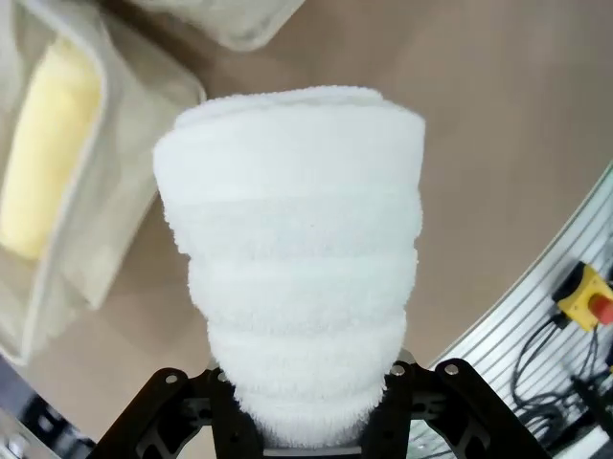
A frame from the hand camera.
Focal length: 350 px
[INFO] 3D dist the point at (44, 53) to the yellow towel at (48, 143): 123 mm
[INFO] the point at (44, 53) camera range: 247 mm
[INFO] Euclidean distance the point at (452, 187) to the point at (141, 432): 279 mm
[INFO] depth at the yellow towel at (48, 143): 229 mm
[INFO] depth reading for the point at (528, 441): 68 mm
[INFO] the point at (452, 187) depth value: 277 mm
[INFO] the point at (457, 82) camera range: 251 mm
